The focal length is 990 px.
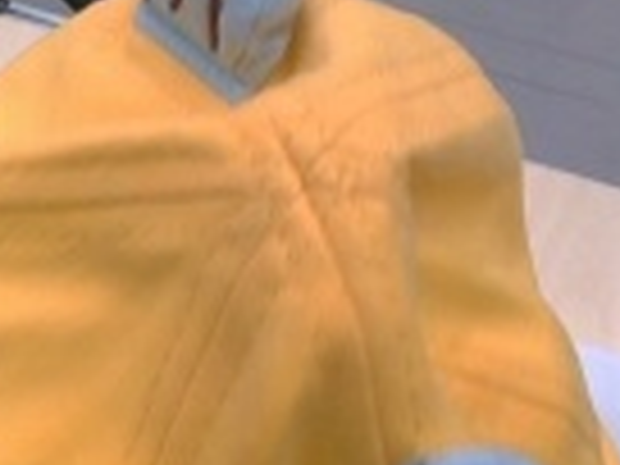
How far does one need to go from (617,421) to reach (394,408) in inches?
13.47

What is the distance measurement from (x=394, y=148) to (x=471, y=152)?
0.082 feet

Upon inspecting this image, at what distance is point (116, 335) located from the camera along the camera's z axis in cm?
13.5

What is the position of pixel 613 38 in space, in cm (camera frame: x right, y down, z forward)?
(44.5, -28.7, 148.0)

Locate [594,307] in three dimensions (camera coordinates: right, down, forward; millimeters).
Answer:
(135, 35, 483)

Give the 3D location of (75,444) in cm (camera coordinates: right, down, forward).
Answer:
(-3.1, 2.8, 13.1)

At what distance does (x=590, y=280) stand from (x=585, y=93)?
977 millimetres

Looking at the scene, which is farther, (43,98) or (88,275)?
(43,98)

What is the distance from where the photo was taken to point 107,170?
0.138 meters

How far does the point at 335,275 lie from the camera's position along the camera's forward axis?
0.118 metres

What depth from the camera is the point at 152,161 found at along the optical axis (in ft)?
0.440

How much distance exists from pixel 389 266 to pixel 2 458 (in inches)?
2.27

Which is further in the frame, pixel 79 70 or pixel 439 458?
pixel 79 70

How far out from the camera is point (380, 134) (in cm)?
13.5

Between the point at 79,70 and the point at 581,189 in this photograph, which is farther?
the point at 581,189

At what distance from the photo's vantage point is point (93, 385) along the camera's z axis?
0.134 meters

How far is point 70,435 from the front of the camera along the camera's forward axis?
0.132m

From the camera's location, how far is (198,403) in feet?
0.404

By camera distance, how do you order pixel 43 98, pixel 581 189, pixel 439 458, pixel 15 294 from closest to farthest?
pixel 439 458, pixel 15 294, pixel 43 98, pixel 581 189

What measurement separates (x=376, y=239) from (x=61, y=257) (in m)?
0.047

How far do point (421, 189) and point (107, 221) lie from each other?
0.045m

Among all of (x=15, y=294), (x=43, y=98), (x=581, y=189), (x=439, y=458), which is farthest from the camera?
(x=581, y=189)

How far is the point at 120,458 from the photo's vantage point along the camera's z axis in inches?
5.07
